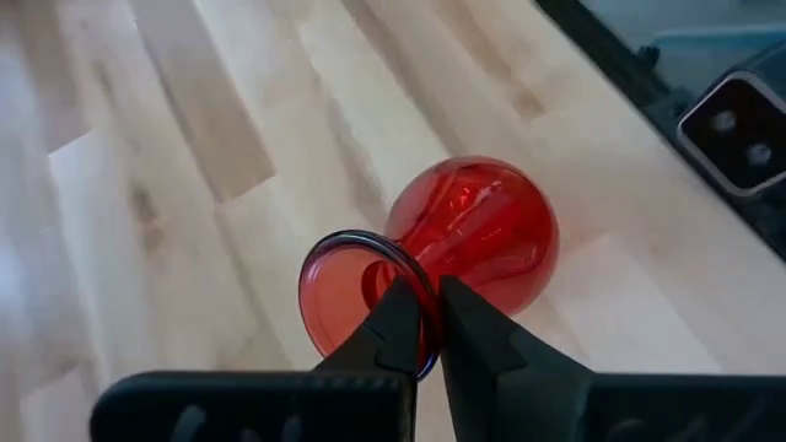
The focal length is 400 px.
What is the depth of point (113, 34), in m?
0.292
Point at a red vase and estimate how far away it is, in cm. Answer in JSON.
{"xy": [470, 228], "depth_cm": 12.6}
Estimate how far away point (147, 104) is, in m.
0.265
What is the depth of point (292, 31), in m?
0.267
